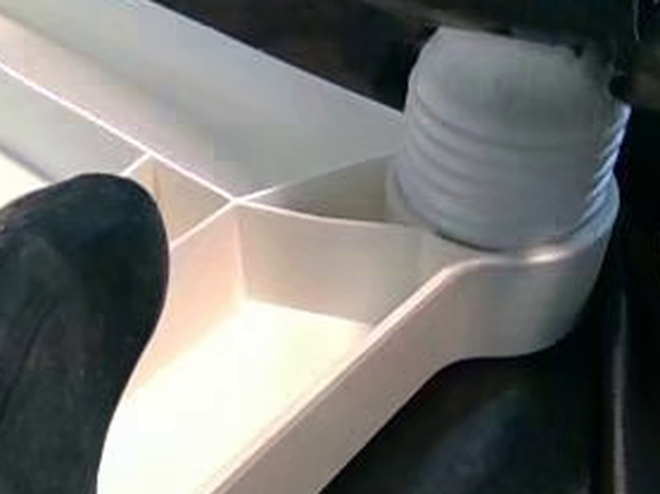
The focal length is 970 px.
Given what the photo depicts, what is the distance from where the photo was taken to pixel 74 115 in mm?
247

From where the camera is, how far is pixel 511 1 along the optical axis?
0.160 metres

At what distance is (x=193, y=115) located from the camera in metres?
0.281

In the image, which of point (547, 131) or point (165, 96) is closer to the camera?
point (547, 131)

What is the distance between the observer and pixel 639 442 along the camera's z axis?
8.30 inches

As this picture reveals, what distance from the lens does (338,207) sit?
22.9 centimetres

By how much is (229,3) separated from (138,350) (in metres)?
0.256

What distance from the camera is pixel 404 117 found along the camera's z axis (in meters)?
0.220

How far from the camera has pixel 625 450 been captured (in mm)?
210

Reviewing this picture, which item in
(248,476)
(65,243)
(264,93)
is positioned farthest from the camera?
(264,93)

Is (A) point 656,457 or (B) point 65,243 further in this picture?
(A) point 656,457

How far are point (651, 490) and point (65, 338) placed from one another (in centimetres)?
16.2

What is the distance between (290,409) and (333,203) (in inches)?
2.47

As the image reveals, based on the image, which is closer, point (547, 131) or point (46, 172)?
point (547, 131)

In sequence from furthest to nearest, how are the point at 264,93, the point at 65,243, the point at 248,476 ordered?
the point at 264,93
the point at 248,476
the point at 65,243

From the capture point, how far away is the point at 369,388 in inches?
7.79

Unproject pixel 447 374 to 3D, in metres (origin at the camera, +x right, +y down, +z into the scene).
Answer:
(0.027, 0.029, 0.229)

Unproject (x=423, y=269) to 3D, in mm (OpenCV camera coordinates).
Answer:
(21, 5, 216)

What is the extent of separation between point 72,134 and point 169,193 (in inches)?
1.56

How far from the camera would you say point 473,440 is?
0.215m

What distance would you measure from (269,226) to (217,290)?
0.062 ft

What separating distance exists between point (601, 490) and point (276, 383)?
0.072 m

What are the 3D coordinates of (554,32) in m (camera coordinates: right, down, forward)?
(0.038, -0.037, 0.163)
